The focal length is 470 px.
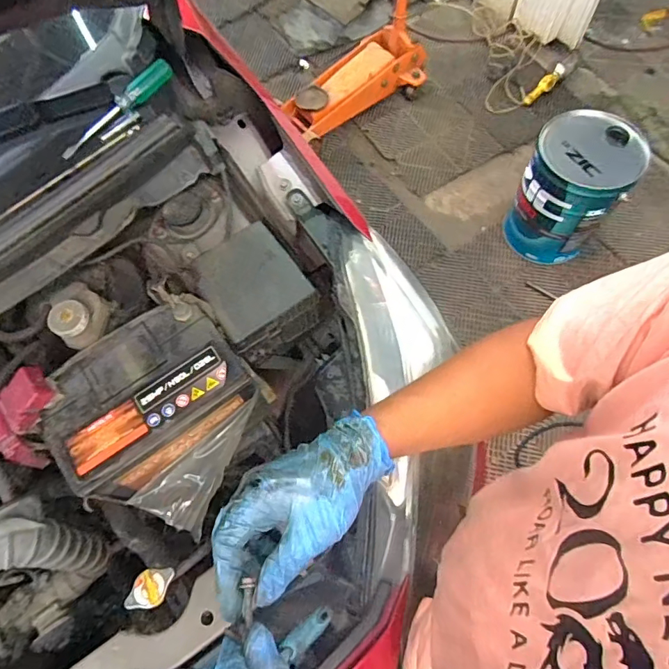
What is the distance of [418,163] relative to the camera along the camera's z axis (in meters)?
1.80

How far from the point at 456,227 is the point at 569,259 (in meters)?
0.38

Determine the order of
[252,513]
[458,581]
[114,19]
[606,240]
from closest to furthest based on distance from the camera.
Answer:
[252,513]
[458,581]
[114,19]
[606,240]

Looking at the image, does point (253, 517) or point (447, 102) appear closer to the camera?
point (253, 517)

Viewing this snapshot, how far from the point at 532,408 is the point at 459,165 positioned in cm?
158.5

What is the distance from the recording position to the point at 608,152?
4.219ft

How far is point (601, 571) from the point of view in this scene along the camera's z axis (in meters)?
0.26

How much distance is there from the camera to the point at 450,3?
6.549 feet

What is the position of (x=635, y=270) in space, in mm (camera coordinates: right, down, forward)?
(231, -49, 368)

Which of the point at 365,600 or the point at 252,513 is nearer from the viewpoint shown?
the point at 252,513

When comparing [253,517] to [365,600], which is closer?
[253,517]

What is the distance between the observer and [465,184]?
1.75 m

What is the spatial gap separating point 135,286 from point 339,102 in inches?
50.46

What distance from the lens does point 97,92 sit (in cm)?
61.9

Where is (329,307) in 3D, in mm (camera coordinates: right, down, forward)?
(-7, -41, 702)

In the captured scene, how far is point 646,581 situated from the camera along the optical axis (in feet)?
0.75

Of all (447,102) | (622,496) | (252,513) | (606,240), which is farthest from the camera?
(447,102)

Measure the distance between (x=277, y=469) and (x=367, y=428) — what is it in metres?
0.07

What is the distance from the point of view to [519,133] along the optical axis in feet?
6.05

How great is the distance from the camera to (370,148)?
1.85 meters

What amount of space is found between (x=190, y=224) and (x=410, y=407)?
0.55 metres

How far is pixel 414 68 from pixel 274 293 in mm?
1560

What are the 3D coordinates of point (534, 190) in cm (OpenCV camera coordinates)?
(57.9, -41.8, 138.4)
